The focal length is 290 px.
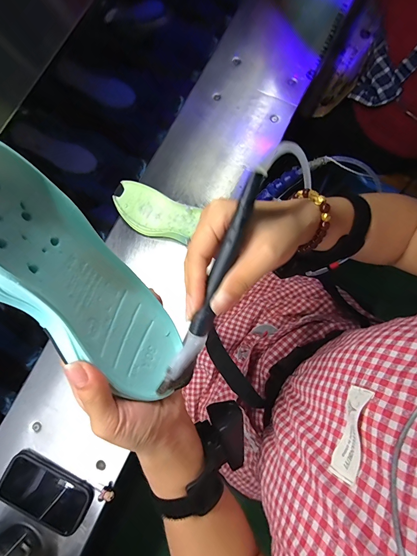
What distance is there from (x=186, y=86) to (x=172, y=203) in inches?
14.15

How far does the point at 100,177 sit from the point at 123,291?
568 millimetres

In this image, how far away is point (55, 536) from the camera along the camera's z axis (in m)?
0.502

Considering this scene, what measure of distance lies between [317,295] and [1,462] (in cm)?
65.4

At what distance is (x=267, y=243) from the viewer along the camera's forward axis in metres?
0.201

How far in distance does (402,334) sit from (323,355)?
0.097 meters

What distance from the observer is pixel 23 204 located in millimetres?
170

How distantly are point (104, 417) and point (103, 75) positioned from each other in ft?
2.568

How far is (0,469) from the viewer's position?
533mm

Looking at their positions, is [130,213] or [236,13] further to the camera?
[236,13]

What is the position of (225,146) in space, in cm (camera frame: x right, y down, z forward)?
(3.9, -29.3, 65.3)

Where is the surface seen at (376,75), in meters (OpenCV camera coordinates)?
(0.377, -0.454, 0.658)

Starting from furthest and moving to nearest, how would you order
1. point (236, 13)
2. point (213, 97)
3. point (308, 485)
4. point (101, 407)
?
point (236, 13)
point (213, 97)
point (308, 485)
point (101, 407)

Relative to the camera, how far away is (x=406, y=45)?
625 millimetres

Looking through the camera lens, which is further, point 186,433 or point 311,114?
point 311,114

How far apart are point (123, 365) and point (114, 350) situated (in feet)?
0.044

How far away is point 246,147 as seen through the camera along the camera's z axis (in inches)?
25.54

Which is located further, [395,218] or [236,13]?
[236,13]

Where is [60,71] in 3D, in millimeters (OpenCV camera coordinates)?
(-342, -477, 678)

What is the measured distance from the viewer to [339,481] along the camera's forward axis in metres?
0.209

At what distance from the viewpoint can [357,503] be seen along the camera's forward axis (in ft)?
0.625

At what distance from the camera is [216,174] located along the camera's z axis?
64.2 centimetres

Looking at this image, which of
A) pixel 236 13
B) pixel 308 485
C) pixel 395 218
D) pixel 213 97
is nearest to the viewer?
pixel 308 485
